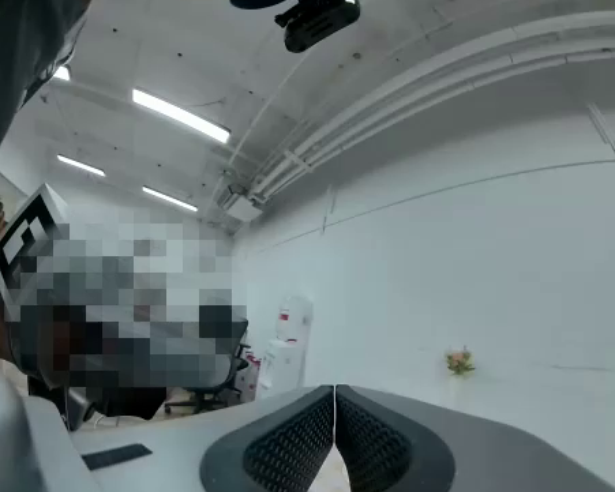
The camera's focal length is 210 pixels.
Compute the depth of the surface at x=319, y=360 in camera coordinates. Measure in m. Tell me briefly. Looks like 1.54 m.
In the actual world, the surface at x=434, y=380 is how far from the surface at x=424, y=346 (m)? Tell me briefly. About 0.20 m, straight-line.
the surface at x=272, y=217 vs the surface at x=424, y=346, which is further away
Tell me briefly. The surface at x=272, y=217 is more distant.
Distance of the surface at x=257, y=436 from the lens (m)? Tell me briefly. Estimated at 0.06 m.
